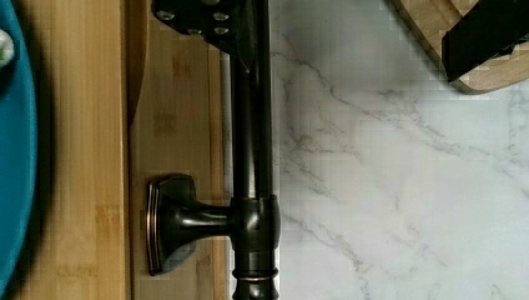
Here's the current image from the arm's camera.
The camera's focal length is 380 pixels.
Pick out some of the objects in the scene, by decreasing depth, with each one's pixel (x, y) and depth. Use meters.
bamboo wooden board: [429, 20]; 0.247 m
bamboo wooden board: [175, 110]; 0.228 m
dark bronze metal rail: [260, 66]; 0.202 m
bamboo wooden board: [76, 249]; 0.179 m
wooden tray: [125, 100]; 0.175 m
blue plastic bowl: [18, 113]; 0.169 m

